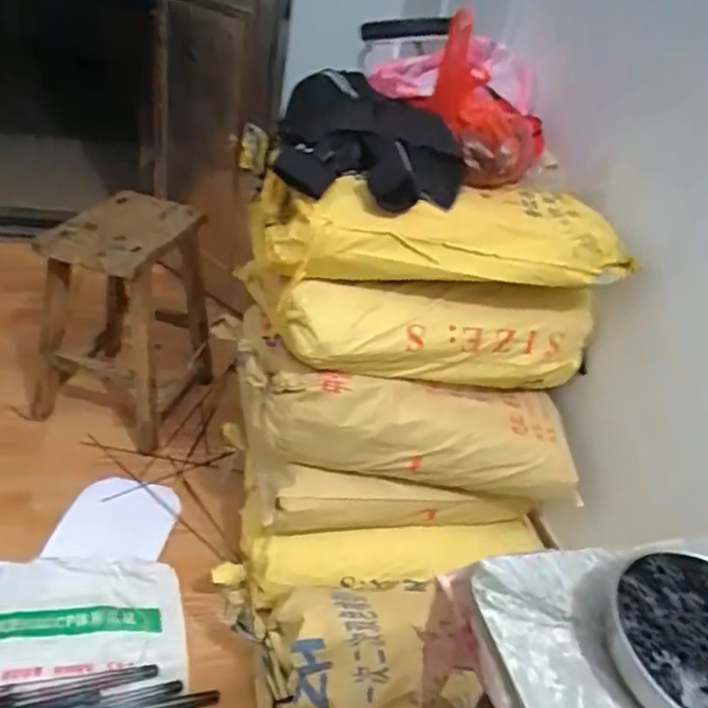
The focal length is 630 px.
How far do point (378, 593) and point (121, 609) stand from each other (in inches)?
19.41

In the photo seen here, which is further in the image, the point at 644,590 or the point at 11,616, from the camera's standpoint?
the point at 11,616

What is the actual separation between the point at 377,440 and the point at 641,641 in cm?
75.7

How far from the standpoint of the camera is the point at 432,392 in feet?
3.856

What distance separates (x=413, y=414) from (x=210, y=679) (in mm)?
598

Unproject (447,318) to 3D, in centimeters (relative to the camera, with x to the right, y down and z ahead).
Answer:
(16.3, -6.2, 111.3)

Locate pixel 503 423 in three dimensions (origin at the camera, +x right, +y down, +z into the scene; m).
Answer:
(0.285, 0.133, 1.213)

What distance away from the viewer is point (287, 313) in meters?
1.020

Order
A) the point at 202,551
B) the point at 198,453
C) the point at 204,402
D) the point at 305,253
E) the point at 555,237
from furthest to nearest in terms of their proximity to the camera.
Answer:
the point at 204,402, the point at 198,453, the point at 202,551, the point at 555,237, the point at 305,253

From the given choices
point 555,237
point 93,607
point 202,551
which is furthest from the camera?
point 202,551

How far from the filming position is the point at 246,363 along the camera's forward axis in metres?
1.151

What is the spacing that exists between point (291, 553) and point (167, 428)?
0.632m

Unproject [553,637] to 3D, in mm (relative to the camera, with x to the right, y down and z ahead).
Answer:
(127, 181, 404)

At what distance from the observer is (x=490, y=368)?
1.195m

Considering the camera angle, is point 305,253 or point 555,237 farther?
point 555,237

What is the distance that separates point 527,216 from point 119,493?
1.103 meters

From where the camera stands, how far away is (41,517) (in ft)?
4.570

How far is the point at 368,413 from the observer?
44.28 inches

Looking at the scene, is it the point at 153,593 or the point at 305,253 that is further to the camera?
the point at 153,593

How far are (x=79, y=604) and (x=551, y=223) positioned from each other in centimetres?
113.4

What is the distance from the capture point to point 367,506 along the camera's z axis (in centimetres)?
118.7

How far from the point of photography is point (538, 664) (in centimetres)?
38.5

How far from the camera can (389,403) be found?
113.4 cm
